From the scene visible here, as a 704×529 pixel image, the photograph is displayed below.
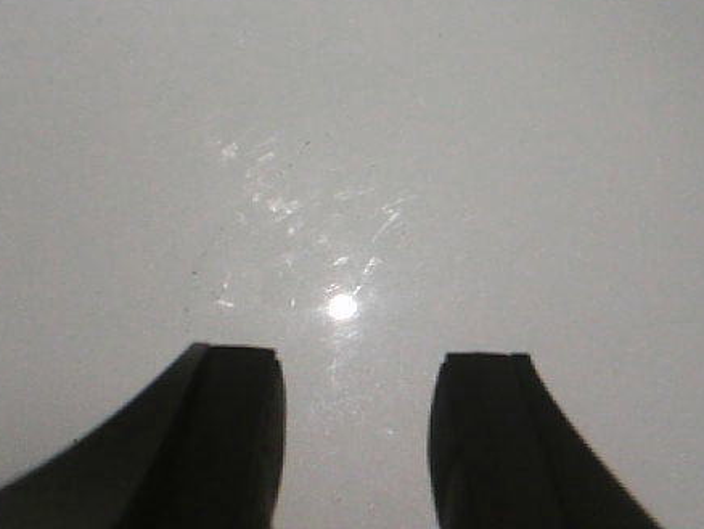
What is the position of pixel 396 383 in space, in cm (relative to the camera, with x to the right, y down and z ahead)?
(2.0, 5.3, 35.5)

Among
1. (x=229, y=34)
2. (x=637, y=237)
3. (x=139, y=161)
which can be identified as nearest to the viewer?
(x=637, y=237)

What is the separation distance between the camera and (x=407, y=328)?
0.37 meters

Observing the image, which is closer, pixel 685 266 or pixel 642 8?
pixel 685 266

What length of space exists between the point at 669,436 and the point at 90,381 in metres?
0.26

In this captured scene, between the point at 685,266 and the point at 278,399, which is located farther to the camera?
the point at 685,266

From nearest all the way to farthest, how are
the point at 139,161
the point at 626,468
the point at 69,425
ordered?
the point at 626,468, the point at 69,425, the point at 139,161

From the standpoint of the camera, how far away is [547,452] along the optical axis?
94 millimetres

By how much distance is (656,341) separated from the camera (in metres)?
0.35

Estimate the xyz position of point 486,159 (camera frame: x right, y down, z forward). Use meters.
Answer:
(0.072, -0.056, 0.420)

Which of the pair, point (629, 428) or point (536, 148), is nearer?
point (629, 428)

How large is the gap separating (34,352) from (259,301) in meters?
0.11

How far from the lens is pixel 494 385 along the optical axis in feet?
0.35

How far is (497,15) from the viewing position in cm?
48.3

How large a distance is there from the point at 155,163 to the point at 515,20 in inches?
9.22

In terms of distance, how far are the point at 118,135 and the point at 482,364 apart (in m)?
0.39

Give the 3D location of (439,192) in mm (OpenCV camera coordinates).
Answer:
(46, -38, 412)

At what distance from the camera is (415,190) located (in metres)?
0.41

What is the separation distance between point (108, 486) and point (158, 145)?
391mm

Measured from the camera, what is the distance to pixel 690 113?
1.388 feet

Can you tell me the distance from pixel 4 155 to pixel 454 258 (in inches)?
10.57

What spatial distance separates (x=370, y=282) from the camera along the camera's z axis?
0.39m

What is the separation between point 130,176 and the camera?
0.44 m
